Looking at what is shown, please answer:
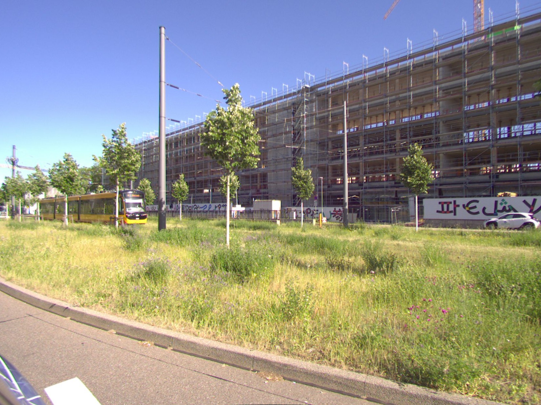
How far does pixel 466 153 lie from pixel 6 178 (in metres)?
60.9

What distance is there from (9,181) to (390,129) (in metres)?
47.3

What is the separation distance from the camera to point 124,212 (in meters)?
31.2

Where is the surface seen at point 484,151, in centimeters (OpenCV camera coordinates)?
(2249, -527, 3520)

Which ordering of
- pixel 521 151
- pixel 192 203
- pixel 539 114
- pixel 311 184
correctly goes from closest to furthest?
pixel 311 184
pixel 521 151
pixel 539 114
pixel 192 203

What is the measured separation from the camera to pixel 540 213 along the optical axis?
999 inches

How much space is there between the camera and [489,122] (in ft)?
132

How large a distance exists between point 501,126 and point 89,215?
49680 millimetres

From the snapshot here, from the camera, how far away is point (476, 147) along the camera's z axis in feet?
118

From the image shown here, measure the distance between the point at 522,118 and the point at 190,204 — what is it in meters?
59.4

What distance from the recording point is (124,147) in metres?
18.4

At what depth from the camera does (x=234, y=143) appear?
10937 millimetres

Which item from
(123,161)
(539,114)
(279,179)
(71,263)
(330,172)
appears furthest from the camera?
(279,179)

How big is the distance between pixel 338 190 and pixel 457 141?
1704cm

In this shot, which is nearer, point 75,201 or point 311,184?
point 311,184

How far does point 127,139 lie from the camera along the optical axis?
61.7 ft

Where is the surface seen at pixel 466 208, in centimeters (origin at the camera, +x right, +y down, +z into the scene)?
(1863, 51, 3186)

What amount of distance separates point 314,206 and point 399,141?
13.8 meters

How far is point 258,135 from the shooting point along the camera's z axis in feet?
38.8

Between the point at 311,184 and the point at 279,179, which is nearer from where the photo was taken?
the point at 311,184

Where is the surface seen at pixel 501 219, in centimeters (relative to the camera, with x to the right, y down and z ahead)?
(1874, 132, 2711)

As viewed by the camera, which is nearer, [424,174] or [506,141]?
[424,174]

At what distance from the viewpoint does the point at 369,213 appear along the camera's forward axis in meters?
50.9
